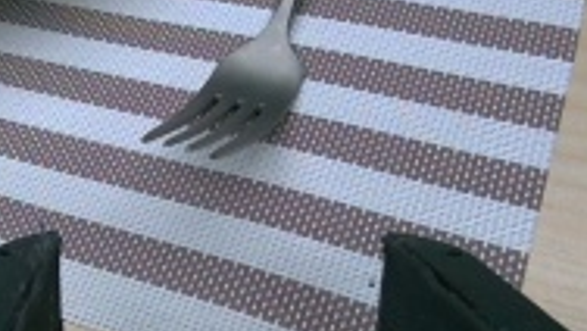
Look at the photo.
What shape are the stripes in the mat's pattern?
The stripes are long, straight bands.
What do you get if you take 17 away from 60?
43
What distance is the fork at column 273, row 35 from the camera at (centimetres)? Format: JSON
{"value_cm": 19}
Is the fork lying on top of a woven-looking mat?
Yes, the fork is resting on a woven-looking mat.
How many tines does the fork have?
The fork has four tines.
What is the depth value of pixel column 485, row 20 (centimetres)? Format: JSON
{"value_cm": 20}
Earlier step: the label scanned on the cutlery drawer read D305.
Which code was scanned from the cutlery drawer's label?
The cutlery drawer's label read D305.
